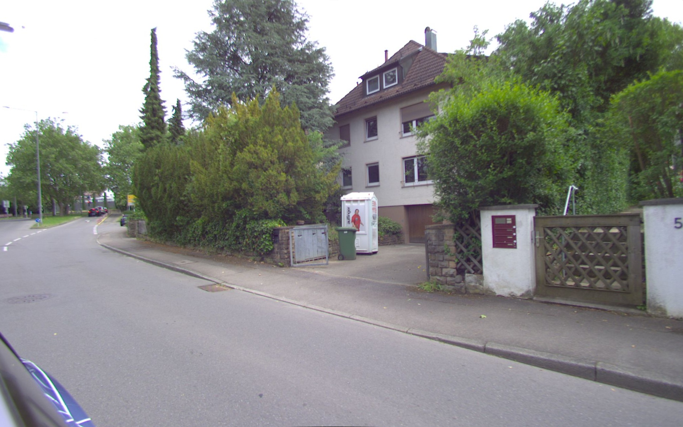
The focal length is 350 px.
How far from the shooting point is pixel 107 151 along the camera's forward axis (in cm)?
7326

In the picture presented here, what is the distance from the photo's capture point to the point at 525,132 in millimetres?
5223

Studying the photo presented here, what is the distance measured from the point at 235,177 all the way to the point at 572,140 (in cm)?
812

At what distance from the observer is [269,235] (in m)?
9.89

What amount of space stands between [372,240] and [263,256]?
4571 mm

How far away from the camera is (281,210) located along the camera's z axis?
10.2m

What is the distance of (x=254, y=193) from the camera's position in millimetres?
10027

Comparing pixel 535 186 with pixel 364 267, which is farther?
pixel 364 267

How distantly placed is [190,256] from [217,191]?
4.08 meters

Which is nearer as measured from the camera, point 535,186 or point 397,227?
point 535,186

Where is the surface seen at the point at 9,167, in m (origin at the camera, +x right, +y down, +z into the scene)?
(-60.33, -8.12, 65.56)

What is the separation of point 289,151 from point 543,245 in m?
7.49

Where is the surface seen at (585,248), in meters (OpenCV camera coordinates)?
(3.37, 0.48, 4.80)

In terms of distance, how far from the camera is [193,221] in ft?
44.4

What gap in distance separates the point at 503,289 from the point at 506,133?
2322mm

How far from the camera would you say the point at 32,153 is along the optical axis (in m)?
62.3

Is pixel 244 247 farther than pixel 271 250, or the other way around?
pixel 244 247

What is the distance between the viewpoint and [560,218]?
663 cm

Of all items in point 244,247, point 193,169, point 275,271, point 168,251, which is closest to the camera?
point 275,271

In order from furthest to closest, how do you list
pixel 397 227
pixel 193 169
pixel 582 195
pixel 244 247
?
pixel 397 227
pixel 193 169
pixel 244 247
pixel 582 195

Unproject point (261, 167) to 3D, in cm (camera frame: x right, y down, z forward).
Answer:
(-207, -119, 981)

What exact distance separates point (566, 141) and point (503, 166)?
0.89 meters

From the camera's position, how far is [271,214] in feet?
32.3
